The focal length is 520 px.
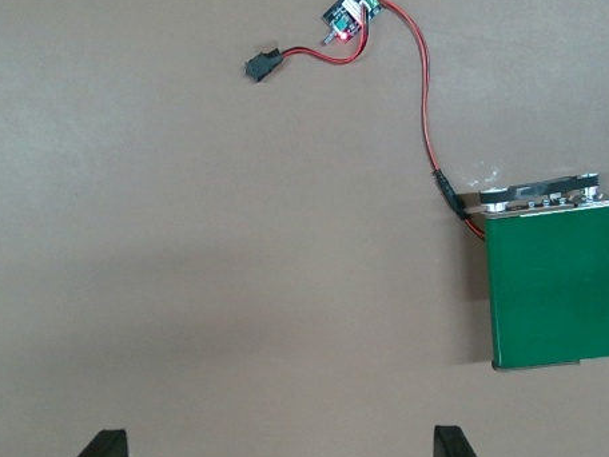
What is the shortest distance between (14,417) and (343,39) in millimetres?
570

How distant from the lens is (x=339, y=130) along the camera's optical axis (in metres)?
0.538

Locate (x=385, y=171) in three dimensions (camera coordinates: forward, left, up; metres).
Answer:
(0.542, -0.085, 0.059)

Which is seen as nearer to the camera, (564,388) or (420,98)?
(420,98)

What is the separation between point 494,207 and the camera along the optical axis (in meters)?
0.479

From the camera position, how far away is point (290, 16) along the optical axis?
0.523 meters

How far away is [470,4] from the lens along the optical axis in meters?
0.512

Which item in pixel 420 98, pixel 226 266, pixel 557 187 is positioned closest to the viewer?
pixel 557 187

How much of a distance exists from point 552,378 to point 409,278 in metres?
0.201

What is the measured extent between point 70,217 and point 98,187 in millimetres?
46

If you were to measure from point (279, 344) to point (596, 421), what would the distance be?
1.222 feet

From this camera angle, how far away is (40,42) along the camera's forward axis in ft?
1.772

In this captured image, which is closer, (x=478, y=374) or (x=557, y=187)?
(x=557, y=187)

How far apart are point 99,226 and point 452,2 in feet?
1.424

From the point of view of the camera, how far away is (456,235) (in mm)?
548

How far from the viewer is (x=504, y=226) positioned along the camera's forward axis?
0.477m

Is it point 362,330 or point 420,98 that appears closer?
point 420,98

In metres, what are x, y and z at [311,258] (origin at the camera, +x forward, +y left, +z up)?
(0.561, -0.008, -0.033)

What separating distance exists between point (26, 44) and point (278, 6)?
0.264 meters

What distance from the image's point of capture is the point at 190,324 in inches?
22.81

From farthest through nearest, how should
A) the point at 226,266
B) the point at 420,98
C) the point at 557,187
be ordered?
the point at 226,266, the point at 420,98, the point at 557,187

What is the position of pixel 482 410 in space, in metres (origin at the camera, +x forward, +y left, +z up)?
(0.578, -0.204, -0.208)

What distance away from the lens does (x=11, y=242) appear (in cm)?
57.6
